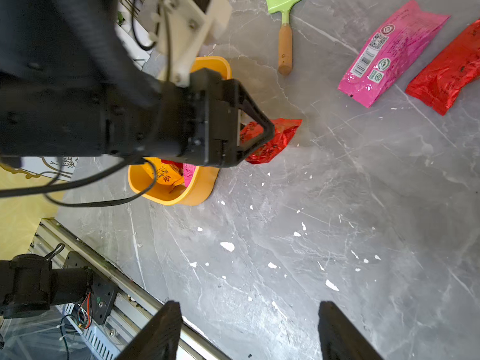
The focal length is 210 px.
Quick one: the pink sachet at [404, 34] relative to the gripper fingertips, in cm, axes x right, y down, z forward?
(19.3, -22.6, 16.1)
